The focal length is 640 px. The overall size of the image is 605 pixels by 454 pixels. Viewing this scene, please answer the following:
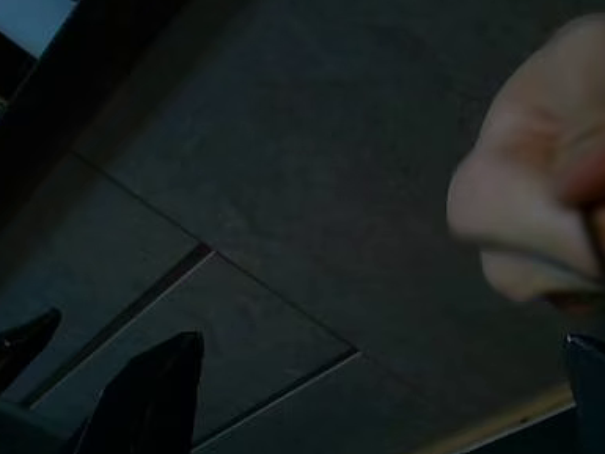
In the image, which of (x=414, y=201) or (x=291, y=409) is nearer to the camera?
(x=414, y=201)

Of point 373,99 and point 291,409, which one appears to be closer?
point 373,99

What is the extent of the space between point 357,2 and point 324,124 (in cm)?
12.1

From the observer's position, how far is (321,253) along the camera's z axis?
28.64 inches

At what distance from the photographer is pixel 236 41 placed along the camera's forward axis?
1.885 ft

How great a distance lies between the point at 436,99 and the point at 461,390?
46.1 cm

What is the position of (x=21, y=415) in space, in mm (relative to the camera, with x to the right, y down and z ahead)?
(-414, 279, 935)

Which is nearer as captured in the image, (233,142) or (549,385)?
(233,142)

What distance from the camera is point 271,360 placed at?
0.847 m

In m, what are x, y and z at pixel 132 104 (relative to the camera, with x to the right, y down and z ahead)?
(-0.161, -0.118, 0.622)

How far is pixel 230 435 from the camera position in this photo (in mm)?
949

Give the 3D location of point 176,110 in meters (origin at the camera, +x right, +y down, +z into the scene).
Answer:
(-0.119, -0.112, 0.621)

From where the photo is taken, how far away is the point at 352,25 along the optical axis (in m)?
0.560

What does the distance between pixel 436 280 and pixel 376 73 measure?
0.909 feet

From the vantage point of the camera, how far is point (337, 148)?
0.637m

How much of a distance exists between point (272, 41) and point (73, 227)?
0.320 m

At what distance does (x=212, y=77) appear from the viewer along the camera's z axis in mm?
598

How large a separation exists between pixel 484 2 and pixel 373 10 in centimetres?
9.5

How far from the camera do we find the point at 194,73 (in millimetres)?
596

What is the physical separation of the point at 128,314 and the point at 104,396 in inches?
29.24

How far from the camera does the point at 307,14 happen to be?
21.92 inches
